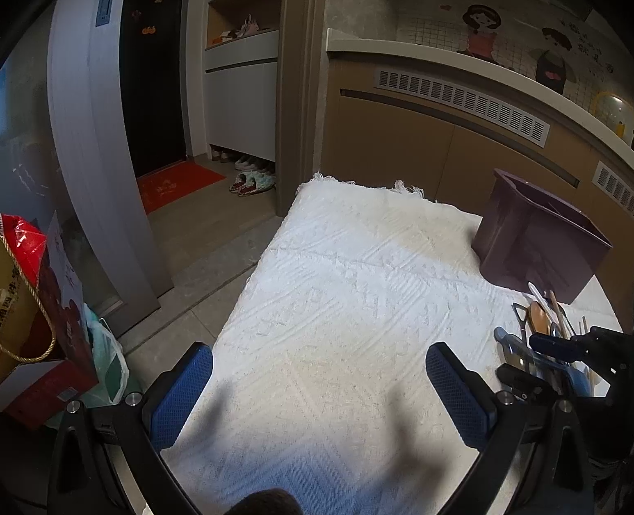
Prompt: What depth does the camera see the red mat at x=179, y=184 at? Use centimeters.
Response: 154.3 centimeters

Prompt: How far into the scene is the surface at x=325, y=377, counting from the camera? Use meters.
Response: 0.153 meters

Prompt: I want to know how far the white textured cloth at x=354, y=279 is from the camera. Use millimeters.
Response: 225 millimeters

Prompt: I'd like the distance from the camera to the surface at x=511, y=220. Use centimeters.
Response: 19.1 centimeters

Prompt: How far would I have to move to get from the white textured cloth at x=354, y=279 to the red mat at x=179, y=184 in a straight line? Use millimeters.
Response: 1740 millimeters

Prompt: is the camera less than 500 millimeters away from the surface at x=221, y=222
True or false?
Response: False

